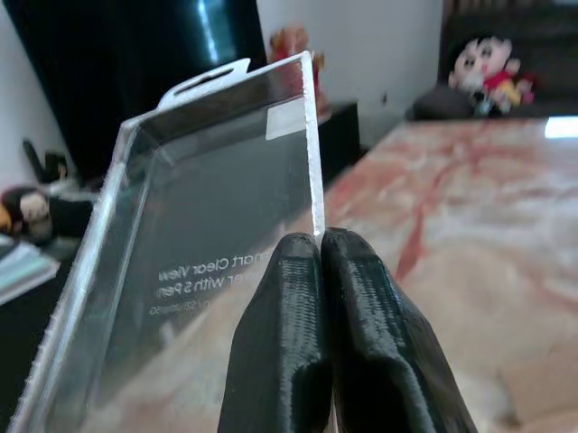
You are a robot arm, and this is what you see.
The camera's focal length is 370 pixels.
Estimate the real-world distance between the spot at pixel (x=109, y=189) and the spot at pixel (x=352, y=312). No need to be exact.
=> Around 12 cm, point to point.
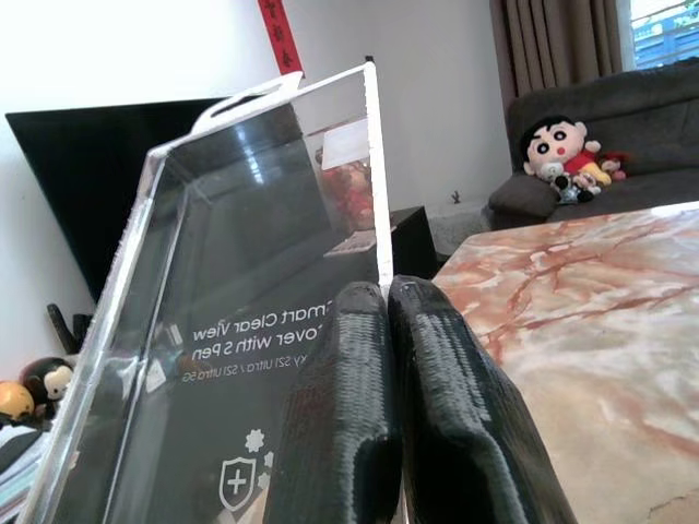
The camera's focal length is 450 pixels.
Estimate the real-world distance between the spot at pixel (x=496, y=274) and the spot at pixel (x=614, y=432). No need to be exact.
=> Around 33 cm, point to point.
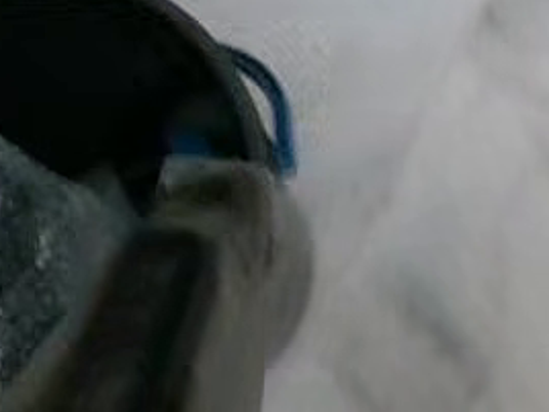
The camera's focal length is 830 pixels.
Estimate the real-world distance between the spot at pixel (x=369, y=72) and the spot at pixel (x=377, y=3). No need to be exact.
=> Around 6 cm, point to point.
